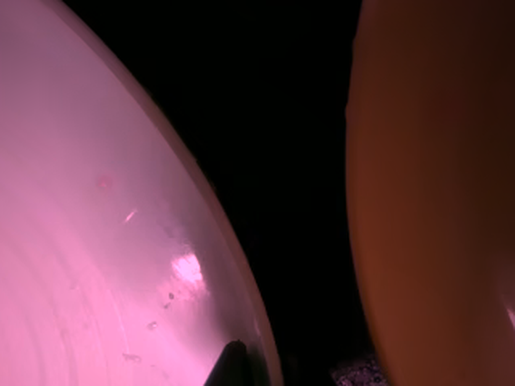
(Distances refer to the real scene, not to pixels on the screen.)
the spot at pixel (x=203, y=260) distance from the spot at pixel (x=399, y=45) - 48 mm.
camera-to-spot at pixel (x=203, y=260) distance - 93 mm.
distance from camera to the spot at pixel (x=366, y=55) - 76 mm.
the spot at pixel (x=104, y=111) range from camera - 89 mm.
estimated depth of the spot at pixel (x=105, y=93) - 88 mm.
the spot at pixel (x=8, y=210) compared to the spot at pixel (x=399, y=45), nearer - The spot at pixel (x=399, y=45).
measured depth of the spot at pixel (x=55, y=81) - 89 mm.
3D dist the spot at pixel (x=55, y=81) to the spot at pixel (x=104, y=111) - 10 mm.
